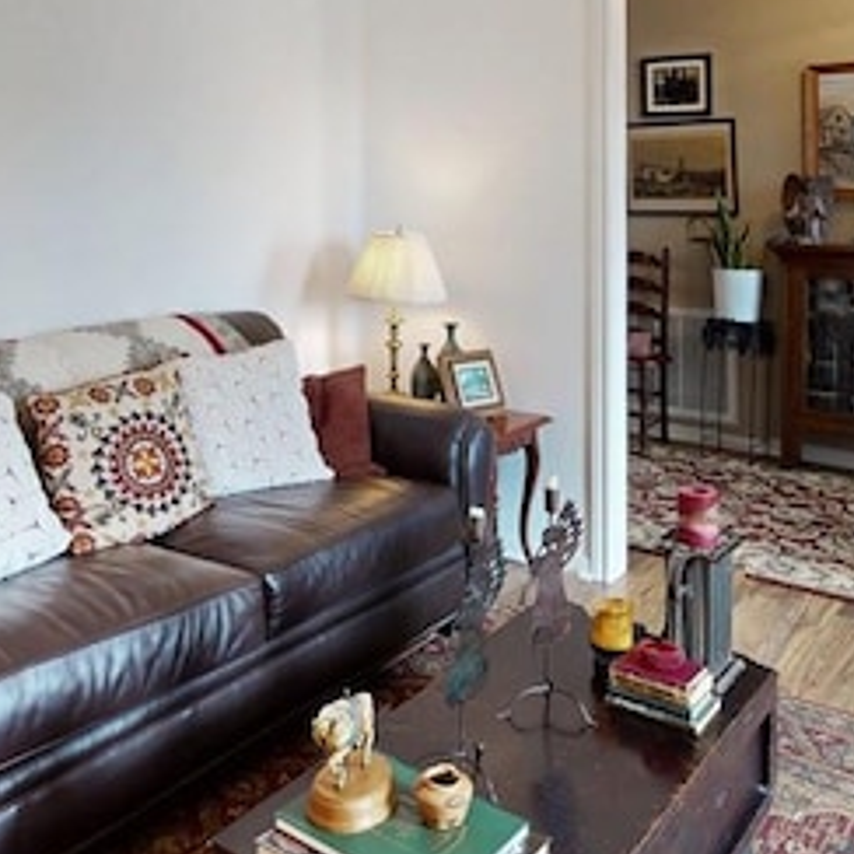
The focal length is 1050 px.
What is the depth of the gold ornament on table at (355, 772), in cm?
144.1
